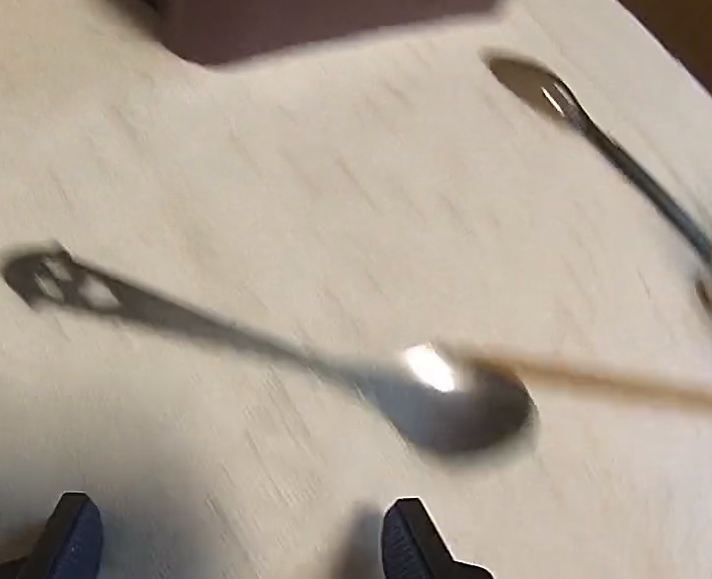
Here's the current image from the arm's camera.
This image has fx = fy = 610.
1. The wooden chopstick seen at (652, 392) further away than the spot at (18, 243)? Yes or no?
Yes.
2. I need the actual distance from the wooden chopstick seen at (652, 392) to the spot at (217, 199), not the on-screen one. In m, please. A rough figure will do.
Roughly 0.15 metres.
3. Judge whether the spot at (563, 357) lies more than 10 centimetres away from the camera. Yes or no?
Yes.
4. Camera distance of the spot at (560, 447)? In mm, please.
Depth: 158 millimetres.
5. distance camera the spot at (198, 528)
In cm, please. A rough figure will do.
The spot at (198, 528) sits about 12 centimetres away.
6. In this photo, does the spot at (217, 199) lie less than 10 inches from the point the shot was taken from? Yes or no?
Yes.
